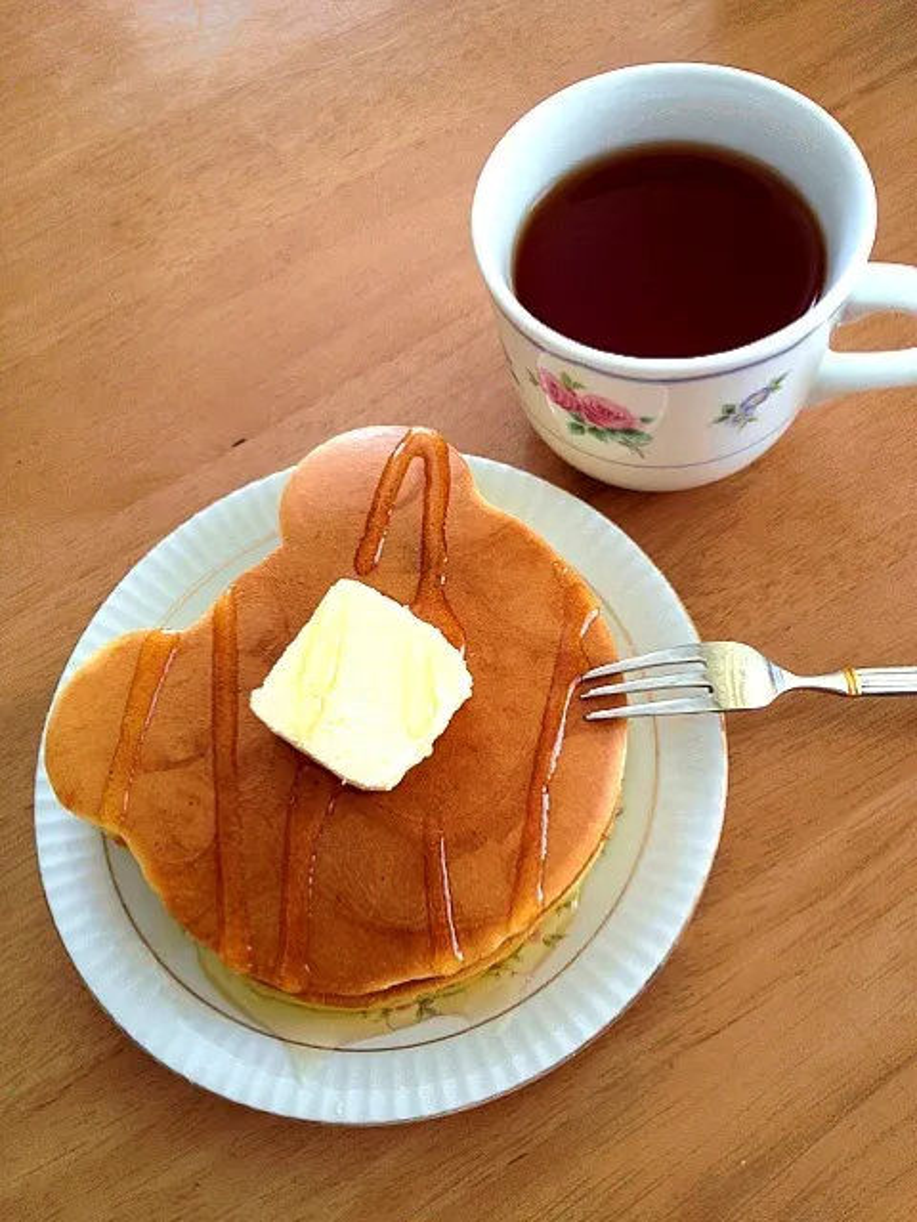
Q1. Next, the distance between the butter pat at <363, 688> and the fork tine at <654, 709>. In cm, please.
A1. 7.5

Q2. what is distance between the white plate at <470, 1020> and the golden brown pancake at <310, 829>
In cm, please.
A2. 6.3

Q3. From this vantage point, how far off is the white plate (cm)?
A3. 47.4

